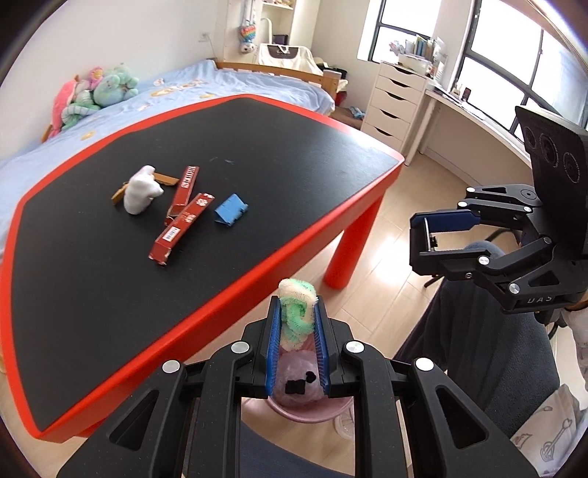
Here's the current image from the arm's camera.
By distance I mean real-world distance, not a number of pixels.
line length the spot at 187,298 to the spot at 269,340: 10.7 centimeters
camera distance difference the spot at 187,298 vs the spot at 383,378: 10.0 centimeters
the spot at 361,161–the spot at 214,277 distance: 28.6 centimeters
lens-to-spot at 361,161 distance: 33.5 centimeters
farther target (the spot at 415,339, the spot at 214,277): The spot at 415,339
